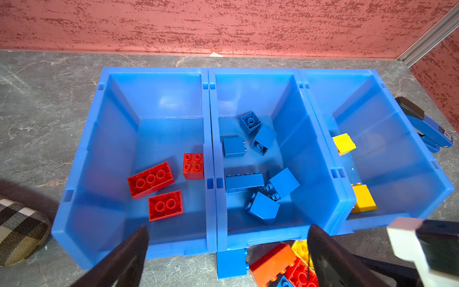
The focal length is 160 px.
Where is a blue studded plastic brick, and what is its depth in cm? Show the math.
Position in the image: (235, 150)
Edge pixels: (233, 137), (235, 157)
Apparent span = √((235 - 233)² + (157 - 137)²) = 20 px
Physical span ≈ 3.7 cm
Distance from the camera = focal length × physical span / apparent span = 160 × 3.7 / 20 = 29.6 cm
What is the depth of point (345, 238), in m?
0.272
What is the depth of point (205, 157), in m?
0.191
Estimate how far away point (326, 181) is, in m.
0.201
